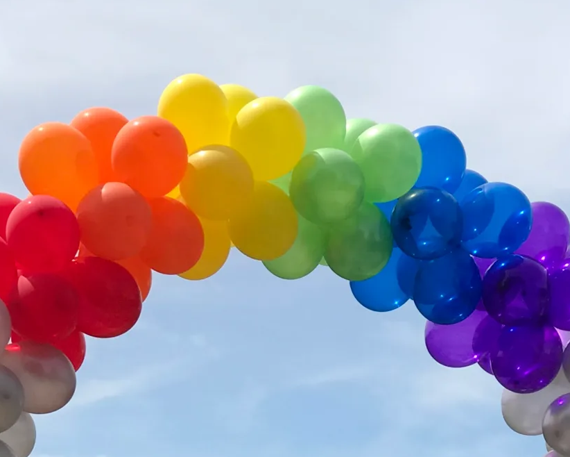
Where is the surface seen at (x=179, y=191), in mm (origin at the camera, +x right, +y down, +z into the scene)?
(-510, -180, 6270)

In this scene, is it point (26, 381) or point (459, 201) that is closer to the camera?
point (26, 381)

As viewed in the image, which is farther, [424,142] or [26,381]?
[424,142]

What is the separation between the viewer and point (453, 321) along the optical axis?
6.63 meters

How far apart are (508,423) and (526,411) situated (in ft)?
0.43

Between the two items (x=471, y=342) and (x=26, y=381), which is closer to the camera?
(x=26, y=381)

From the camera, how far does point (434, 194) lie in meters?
6.45

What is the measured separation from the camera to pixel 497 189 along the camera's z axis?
6594 millimetres

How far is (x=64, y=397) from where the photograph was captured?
576 cm

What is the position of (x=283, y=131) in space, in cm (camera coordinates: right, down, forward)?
(0, -47, 630)

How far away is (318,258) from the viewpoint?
675cm

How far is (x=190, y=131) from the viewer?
20.9ft

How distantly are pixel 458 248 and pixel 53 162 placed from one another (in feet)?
6.88

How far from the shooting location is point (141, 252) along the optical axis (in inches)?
239

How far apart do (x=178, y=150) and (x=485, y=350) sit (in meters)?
2.02

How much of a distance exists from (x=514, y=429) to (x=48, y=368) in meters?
2.62

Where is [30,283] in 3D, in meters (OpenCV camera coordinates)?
(-1.13, 0.24, 5.73)

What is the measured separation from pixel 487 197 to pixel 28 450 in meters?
2.61

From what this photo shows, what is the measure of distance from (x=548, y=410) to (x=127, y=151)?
2507 mm

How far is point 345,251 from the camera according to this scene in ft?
21.6

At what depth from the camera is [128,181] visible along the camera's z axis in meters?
6.00
